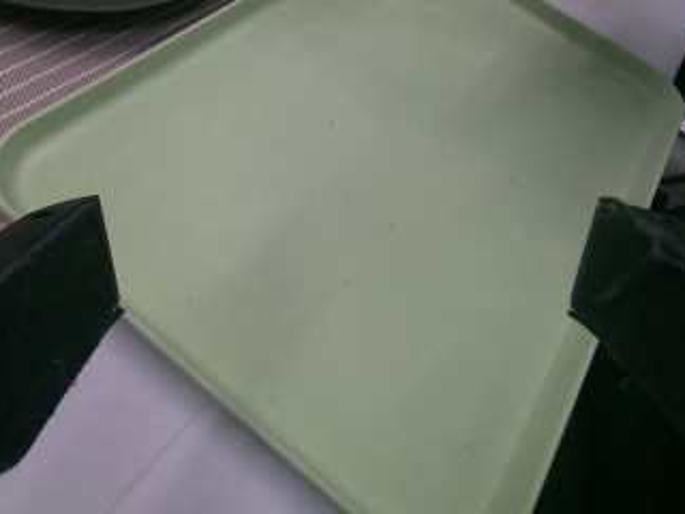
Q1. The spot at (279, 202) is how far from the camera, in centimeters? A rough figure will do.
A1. About 23 centimeters.

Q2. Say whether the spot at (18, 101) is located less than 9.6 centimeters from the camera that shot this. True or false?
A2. False

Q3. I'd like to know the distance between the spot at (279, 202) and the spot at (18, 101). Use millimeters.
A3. About 140 millimeters apart.

